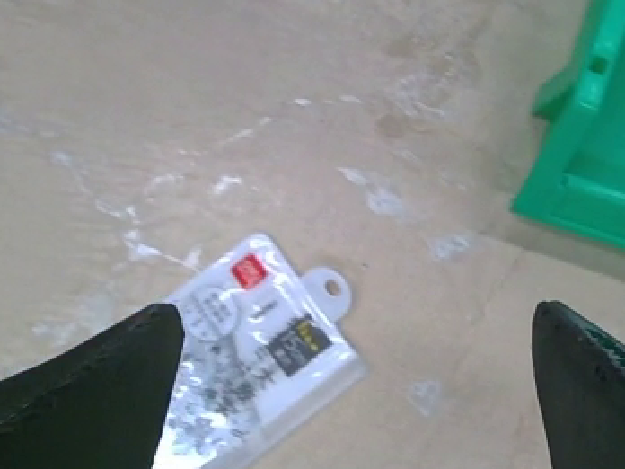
Input: How far should the end effector advance along its axis to be level with the white packet? Use a full sentence.
Output: The approach-axis offset between the TCP and the white packet is 7.8cm.
Input: Is the white packet sitting left or right of the fingertips? Use a full sentence.
Output: Relative to the gripper, the white packet is on the left.
